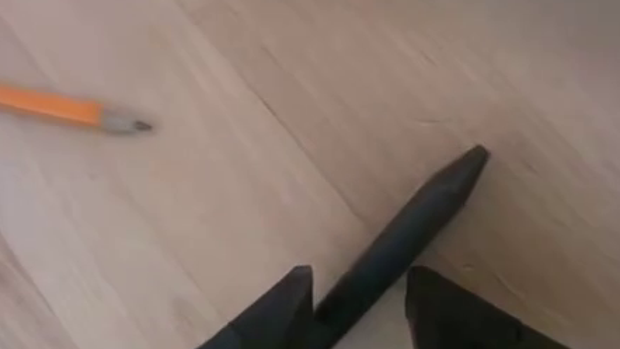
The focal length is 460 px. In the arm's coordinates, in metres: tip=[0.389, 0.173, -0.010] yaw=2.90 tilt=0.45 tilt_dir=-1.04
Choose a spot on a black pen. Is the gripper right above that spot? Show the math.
Black pen: pixel (406, 238)
Going straight down, the gripper lands at: (371, 287)
Gap right in the picture ≈ 0.010 m
Gap up in the picture ≈ 0.013 m
Picture right, in the arm's axes = (cos(yaw), sin(yaw)) = (cos(2.90), sin(2.90)) = (-0.971, 0.239)
Picture up, in the arm's axes = (-sin(yaw), cos(yaw)) = (-0.239, -0.971)
Move = gap right × picture right + gap up × picture up = 0.010 × (-0.971, 0.239) + 0.013 × (-0.239, -0.971) = (-0.013, -0.010) m
Target = tip + move = (0.389, 0.173) + (-0.013, -0.010) = (0.376, 0.163) m
Distance to move = √((-0.013)² + (-0.010)²) = 0.016 m
Lined up (within 0.02 m)? 0.016 < 0.02, so yes
